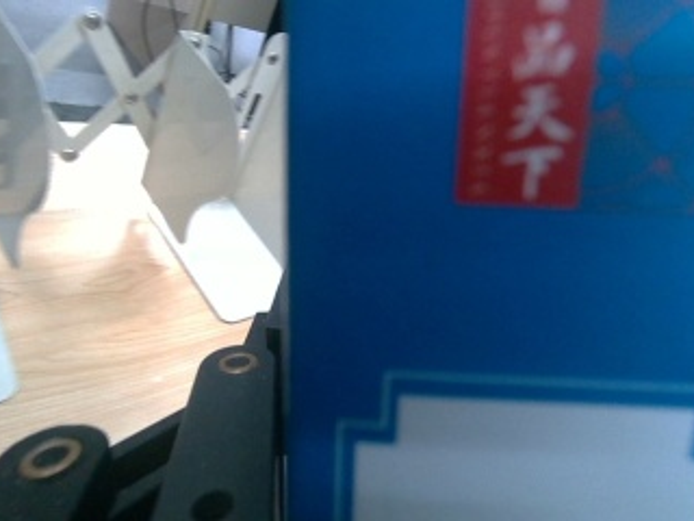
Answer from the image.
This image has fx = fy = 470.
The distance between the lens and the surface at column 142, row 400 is 0.28 m.
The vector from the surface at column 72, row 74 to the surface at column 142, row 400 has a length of 1.66 m.
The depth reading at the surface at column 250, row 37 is 1.87 m.
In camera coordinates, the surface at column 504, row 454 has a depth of 0.05 m.
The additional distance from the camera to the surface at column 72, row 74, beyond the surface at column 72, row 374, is 1.29 m.
